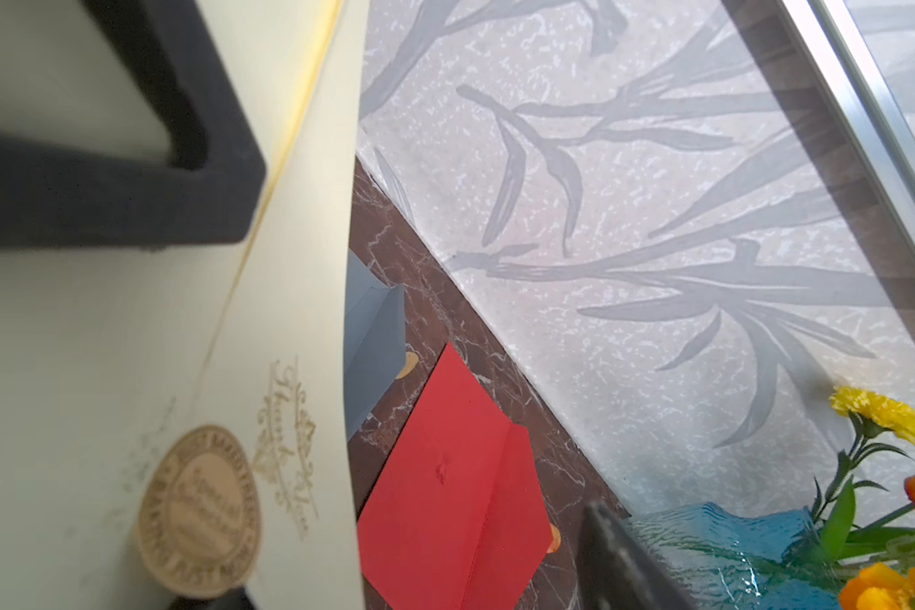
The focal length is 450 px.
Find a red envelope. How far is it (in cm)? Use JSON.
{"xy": [453, 524], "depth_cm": 37.1}
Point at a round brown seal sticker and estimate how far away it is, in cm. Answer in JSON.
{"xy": [199, 510], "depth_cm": 7.1}
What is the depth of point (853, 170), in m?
0.407
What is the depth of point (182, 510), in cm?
6.8
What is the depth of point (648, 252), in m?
0.497
